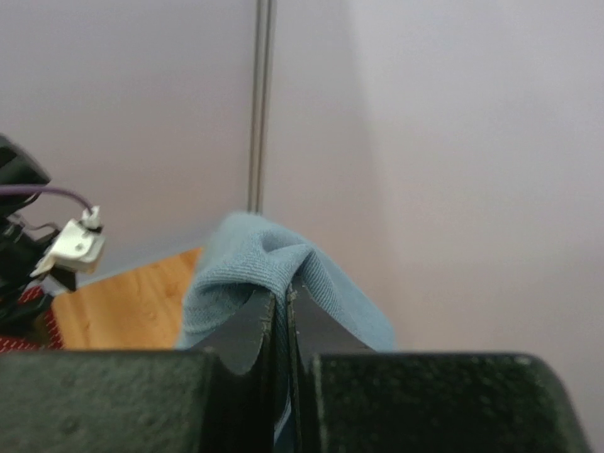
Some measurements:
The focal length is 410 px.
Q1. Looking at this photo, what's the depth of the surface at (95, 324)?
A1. 77.5 cm.

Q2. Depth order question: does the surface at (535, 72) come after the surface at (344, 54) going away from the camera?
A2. No.

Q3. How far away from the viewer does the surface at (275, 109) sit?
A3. 90.0 cm.

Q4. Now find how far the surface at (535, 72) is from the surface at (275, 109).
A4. 55.5 cm.

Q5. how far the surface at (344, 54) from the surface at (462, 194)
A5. 30.8 cm.

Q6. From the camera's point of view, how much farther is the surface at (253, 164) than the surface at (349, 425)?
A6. 96.5 cm.

